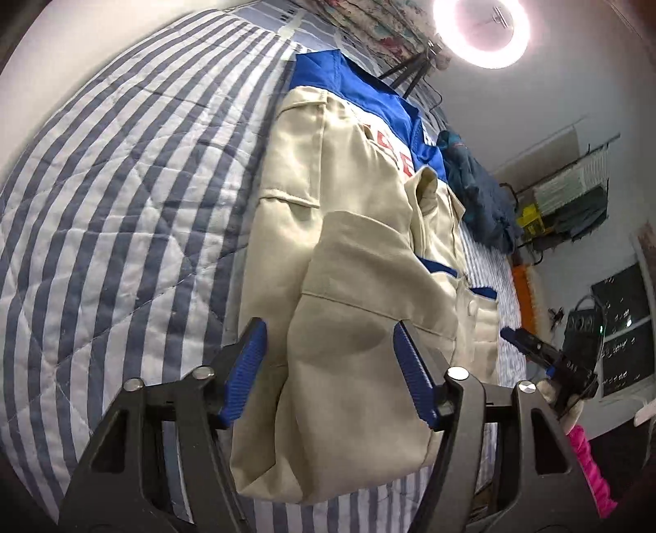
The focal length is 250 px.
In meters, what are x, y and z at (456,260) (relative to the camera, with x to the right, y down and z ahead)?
(0.166, 0.001, 0.304)

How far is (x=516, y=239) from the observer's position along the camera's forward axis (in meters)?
0.51

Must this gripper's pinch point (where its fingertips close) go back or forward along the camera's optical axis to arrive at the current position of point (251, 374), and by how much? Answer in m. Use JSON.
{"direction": "back", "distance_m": 0.038}

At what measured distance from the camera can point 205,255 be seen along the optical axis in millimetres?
133

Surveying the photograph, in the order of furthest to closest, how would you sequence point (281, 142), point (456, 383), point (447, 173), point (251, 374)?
point (447, 173) → point (281, 142) → point (251, 374) → point (456, 383)

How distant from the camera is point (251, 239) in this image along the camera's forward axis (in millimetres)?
149

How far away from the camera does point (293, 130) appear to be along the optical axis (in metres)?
0.19

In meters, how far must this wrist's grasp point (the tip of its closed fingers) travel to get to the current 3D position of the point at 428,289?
0.06

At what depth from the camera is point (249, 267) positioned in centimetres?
14.1

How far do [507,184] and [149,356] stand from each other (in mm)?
2373

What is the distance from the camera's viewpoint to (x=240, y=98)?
19.4cm

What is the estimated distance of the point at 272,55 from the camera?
10.30 inches

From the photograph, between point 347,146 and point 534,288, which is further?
point 534,288

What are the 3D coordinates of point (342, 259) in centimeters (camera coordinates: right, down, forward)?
(0.7, 0.0, 13.3)

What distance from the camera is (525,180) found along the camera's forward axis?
1.91 m

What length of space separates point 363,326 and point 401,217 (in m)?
0.12

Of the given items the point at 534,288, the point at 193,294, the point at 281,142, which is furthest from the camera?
the point at 534,288

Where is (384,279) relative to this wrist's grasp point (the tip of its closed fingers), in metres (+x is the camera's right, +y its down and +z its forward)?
(0.030, -0.024, 0.003)

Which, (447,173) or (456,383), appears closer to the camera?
(456,383)

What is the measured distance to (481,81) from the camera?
45.95 inches

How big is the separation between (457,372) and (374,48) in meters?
1.15

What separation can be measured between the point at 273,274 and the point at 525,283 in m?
2.00

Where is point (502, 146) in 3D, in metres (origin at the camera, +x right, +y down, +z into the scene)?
(1.477, -0.963, 1.632)

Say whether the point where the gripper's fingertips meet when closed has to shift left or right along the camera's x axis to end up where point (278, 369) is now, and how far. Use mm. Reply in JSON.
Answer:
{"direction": "left", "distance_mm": 27}

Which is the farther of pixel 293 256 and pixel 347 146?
pixel 347 146

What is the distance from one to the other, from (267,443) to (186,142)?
7.78 inches

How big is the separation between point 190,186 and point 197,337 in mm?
91
